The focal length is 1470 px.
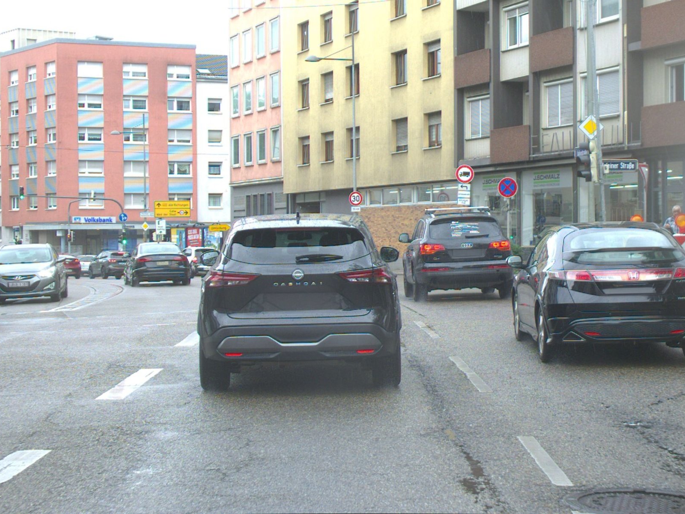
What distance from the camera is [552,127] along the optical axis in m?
49.3

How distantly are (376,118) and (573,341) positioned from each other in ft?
164

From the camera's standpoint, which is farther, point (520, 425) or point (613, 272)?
point (613, 272)

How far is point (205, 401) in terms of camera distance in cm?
1278

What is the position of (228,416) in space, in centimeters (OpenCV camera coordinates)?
(-93, 129, 1198)

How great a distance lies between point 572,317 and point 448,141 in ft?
142

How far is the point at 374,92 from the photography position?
64.1m

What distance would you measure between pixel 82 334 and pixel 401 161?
39.9m

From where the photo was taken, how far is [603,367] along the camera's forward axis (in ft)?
48.7

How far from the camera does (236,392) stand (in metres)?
12.7

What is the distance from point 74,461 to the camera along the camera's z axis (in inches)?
382

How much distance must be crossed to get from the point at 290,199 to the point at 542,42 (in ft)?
93.6

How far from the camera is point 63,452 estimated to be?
1015 centimetres

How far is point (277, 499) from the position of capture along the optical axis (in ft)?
27.1

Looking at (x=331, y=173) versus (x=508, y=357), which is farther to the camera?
(x=331, y=173)

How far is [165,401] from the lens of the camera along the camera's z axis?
506 inches

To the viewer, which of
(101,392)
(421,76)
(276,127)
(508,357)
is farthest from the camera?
(276,127)

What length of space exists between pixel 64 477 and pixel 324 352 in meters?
3.67

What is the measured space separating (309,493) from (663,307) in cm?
686

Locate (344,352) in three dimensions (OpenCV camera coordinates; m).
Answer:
(0.02, 0.80, 12.28)

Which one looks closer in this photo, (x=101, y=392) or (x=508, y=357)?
(x=101, y=392)

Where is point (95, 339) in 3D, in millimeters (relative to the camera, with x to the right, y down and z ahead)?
(-3457, 1139, 20554)

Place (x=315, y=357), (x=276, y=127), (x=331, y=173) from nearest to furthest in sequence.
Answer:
(x=315, y=357) < (x=331, y=173) < (x=276, y=127)
